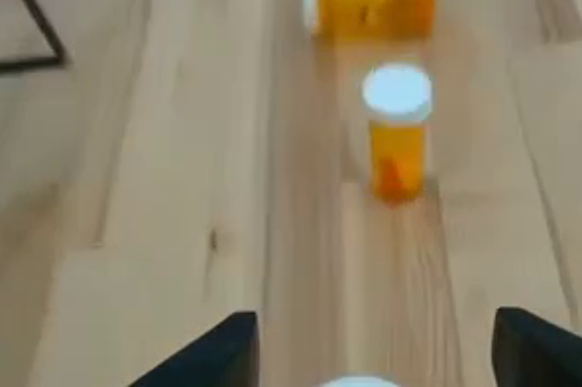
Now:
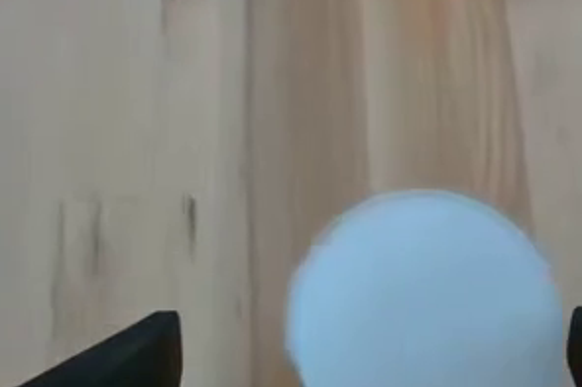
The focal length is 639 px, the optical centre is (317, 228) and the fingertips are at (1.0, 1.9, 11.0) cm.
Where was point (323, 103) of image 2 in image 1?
[315, 320]
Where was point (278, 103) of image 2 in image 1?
[283, 322]
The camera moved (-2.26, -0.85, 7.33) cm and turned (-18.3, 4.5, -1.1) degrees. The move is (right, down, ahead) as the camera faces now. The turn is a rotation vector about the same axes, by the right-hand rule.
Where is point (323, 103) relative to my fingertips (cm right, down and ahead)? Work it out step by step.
Same point in image 1: (315, 320)
Lens distortion: small
Without the rotation = (315, 320) rotated by (18.3, -4.5, 1.1) degrees = (264, 113)
Disparity in x = 264 - 323 = -59 px
Pixels from centre = 264 - 317 = -53 px
Depth = (focal length · move right - pixels from centre · move ahead) / disparity = (639 · (-2.26) - (-53) · 7.33) / (-59) = (-1444.14 - (-388.49)) / (-59) = -1055.65 / (-59) = 17.9 cm
Right of the camera = (x - centre x) · depth / focal length = (323 - 317) · 17.9 / 639 = 0.2 cm
Down from the camera = (y - centre y) · depth / focal length = (103 - 228) · 17.9 / 639 = -3.5 cm
From the fingertips = (right, down, depth) - fingertips = (0.2, -3.5, 17.9) - (1.0, 1.9, 11.0) = (-0.8, -5.4, 6.9) cm
Between the fingers? no
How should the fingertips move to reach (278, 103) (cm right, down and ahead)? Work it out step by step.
Same point in image 1: (283, 322)
Lens distortion: small
Without the rotation = (283, 322) rotated by (18.3, -4.5, 1.1) degrees = (232, 115)
Disparity in x = 232 - 278 = -46 px
Pixels from centre = 232 - 317 = -85 px
Depth = (focal length · move right - pixels from centre · move ahead) / disparity = (639 · (-2.26) - (-85) · 7.33) / (-46) = (-1444.14 - (-623.05)) / (-46) = -821.09 / (-46) = 17.8 cm
Right of the camera = (x - centre x) · depth / focal length = (278 - 317) · 17.8 / 639 = -1.1 cm
Down from the camera = (y - centre y) · depth / focal length = (103 - 228) · 17.8 / 639 = -3.5 cm
From the fingertips = (right, down, depth) - fingertips = (-1.1, -3.5, 17.8) - (1.0, 1.9, 11.0) = (-2.1, -5.4, 6.8) cm
Between the fingers? no
